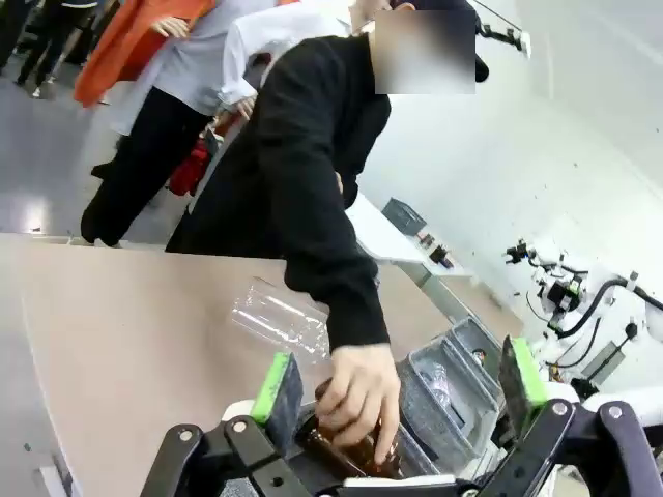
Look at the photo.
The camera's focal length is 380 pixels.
Question: Need depth of point [20, 166] from the camera. Use centimetres. Tell me briefly.
Answer: Around 145 cm.

Question: Determine whether point [378, 392] is located at a distance greater than 94 cm from the camera. Answer yes or no.
Answer: no

Question: whether point [515, 371] is farther from the viewer than point [448, 128]
Answer yes or no.
Answer: no

Question: distance from camera to point [119, 366]? Use centimetres. Tell me briefly.
Answer: 37 cm, roughly.

Question: distance point [448, 128] and point [378, 392]
Use centimetres. Tell me briefly.
Answer: Somewhere around 318 cm.

